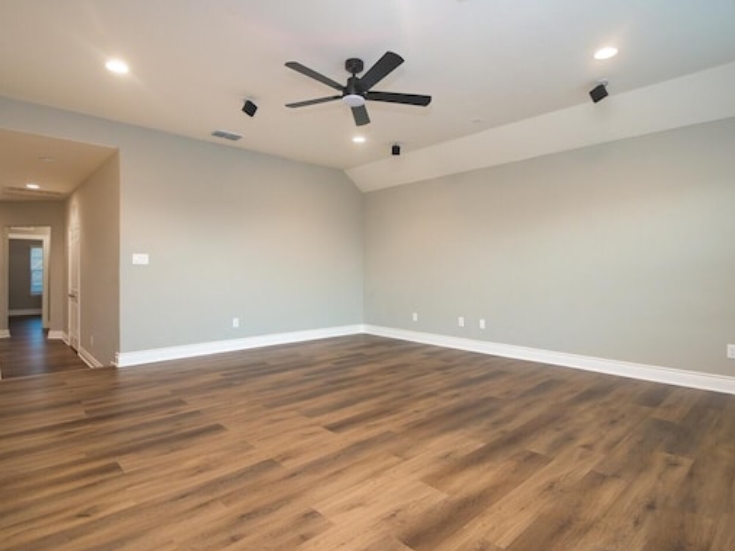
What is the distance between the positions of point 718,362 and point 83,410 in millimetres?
5980

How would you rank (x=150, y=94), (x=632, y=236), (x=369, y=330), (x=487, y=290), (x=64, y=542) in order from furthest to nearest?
1. (x=369, y=330)
2. (x=487, y=290)
3. (x=632, y=236)
4. (x=150, y=94)
5. (x=64, y=542)

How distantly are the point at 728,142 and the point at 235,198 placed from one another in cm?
574

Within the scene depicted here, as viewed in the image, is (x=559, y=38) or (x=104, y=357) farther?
(x=104, y=357)

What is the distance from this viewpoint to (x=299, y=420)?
10.7 feet

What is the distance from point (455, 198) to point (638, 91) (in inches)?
104

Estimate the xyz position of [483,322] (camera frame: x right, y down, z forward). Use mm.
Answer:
(1661, 678, 5942)

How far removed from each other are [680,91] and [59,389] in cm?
668

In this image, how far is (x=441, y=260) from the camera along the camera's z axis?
6.45m

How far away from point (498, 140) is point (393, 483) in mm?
4438

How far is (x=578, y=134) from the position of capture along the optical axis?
483 cm

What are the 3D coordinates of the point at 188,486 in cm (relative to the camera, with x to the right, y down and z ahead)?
(-101, 118, 227)

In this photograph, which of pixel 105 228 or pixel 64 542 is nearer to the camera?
pixel 64 542

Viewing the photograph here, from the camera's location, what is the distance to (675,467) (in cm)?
263

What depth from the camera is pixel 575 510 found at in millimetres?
2146

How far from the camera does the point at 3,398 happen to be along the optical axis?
3626 millimetres

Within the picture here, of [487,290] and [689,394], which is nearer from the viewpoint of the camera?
[689,394]

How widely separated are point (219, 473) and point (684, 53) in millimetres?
4661

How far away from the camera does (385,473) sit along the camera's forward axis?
8.12 ft

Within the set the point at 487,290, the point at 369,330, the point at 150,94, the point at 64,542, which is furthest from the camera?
the point at 369,330

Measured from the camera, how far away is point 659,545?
74.7 inches

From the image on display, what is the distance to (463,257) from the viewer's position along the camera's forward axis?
6.17 meters

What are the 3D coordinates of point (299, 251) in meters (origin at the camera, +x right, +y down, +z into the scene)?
(-1.13, -0.40, 6.60)
